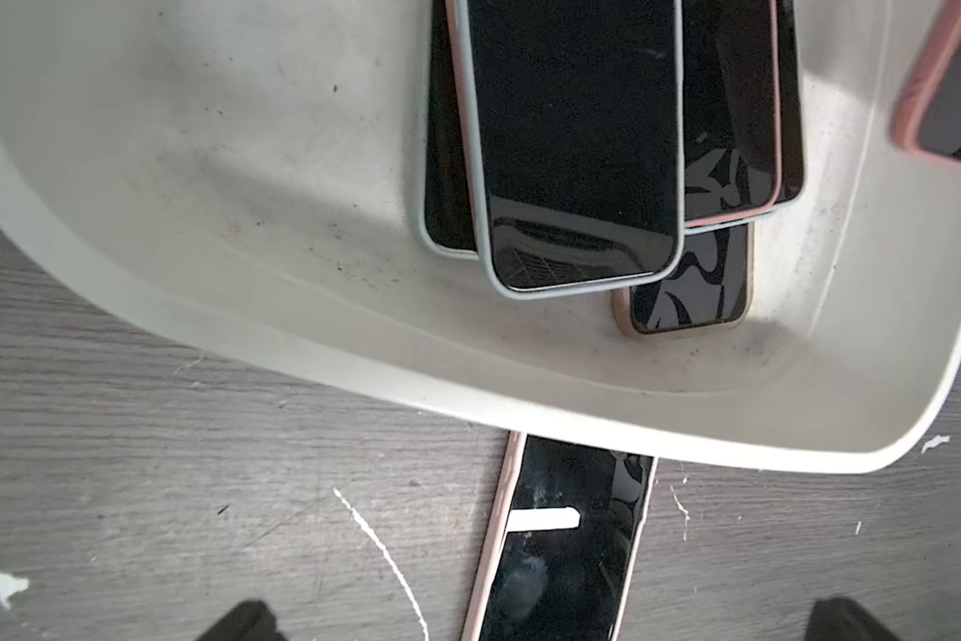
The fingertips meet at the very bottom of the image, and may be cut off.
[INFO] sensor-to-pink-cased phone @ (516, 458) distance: 0.24 meters.
